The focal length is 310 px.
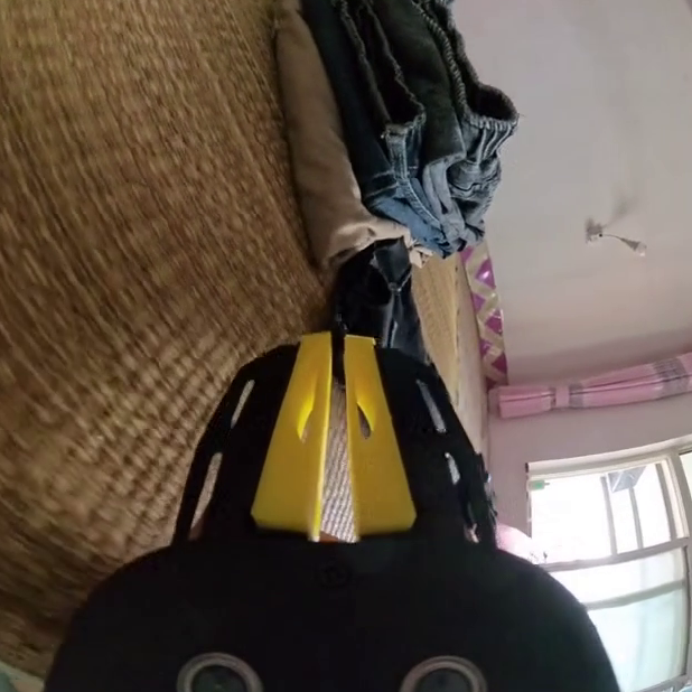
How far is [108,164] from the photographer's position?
118 mm

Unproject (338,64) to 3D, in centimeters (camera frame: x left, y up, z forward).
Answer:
(0.7, 27.6, 23.4)

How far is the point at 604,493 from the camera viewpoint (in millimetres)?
2287

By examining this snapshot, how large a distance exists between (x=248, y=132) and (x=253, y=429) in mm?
261

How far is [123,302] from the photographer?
0.13 m

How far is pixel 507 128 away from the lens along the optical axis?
0.23 m

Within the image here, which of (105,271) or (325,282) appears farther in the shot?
(325,282)

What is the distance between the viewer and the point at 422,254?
68.7 cm

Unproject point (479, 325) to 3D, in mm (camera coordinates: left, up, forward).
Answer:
(-1366, 200, 3051)

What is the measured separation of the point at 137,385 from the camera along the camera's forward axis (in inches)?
5.11

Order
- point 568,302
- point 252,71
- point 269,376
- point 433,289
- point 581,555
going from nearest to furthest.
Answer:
point 269,376, point 252,71, point 433,289, point 581,555, point 568,302

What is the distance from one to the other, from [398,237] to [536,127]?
251.3cm

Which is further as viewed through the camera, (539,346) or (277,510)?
(539,346)

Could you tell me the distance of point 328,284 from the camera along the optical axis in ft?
1.05

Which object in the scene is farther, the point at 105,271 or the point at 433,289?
the point at 433,289

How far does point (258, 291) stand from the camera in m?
0.22

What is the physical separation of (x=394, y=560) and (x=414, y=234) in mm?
500

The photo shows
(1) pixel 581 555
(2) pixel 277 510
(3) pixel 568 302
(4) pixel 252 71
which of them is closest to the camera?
(2) pixel 277 510

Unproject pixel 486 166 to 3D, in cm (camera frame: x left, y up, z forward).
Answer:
(-16.7, 21.0, 31.4)

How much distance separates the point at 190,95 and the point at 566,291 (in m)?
3.27

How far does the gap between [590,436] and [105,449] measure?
11.908 feet

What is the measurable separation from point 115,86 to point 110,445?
19.7cm

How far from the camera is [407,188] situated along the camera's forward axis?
1.076 ft
